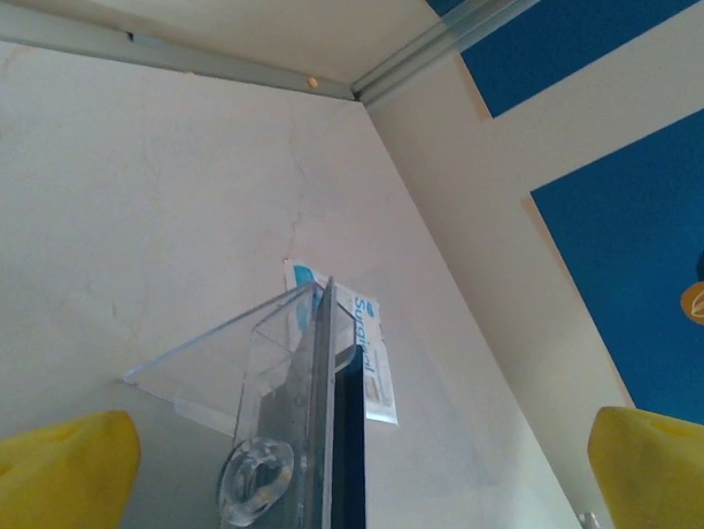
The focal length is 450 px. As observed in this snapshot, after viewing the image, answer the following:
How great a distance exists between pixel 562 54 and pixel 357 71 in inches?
10.20

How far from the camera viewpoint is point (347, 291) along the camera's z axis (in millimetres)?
337

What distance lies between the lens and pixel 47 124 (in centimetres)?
19.0

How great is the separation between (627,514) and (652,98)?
612 millimetres

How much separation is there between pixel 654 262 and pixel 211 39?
0.58 m

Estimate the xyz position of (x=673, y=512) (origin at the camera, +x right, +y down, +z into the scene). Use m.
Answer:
(0.050, 0.038, 0.069)

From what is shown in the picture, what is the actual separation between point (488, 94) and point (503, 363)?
0.39 m

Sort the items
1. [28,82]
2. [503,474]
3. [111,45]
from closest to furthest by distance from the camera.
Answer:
[28,82]
[111,45]
[503,474]

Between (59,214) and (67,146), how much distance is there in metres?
0.04

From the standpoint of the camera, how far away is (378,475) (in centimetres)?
28.0

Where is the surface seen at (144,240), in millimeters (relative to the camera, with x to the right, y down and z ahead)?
(-96, -11, 207)

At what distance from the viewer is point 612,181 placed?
57.8 cm

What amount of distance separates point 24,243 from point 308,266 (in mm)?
175

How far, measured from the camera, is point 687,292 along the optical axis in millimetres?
580

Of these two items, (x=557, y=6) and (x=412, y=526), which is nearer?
(x=412, y=526)

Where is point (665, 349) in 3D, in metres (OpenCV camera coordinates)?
(0.426, 0.115, 0.605)

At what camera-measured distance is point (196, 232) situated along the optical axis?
0.24m

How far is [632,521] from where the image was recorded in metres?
0.08

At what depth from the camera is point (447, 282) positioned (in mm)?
562

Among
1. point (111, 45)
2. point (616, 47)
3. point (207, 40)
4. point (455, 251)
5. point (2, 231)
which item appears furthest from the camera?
point (455, 251)

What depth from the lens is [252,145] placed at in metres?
0.32

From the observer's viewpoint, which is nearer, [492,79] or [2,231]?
[2,231]

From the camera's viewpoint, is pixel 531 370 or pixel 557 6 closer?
pixel 557 6
